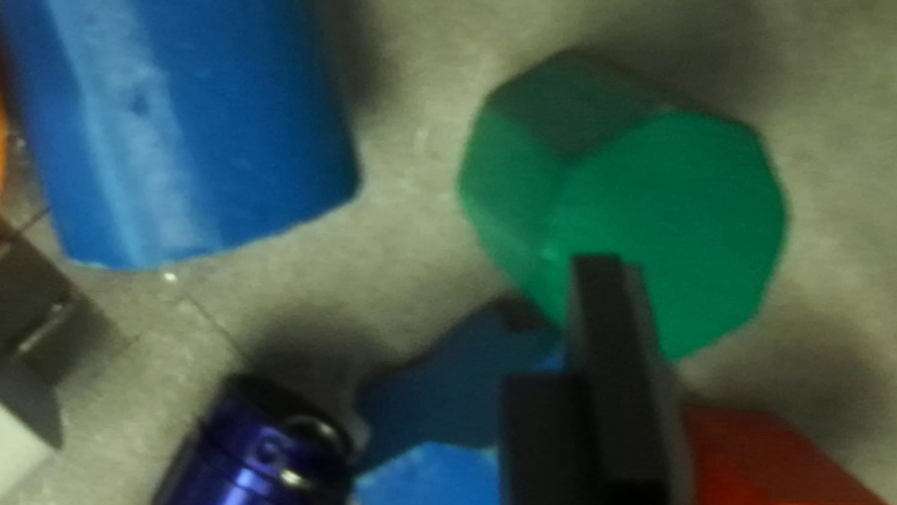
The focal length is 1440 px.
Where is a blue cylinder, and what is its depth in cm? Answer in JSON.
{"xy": [162, 49], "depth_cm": 18.5}
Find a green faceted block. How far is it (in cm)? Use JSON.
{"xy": [610, 170], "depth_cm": 19.8}
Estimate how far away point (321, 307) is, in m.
0.24
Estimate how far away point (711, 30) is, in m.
0.24
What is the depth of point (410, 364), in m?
0.24
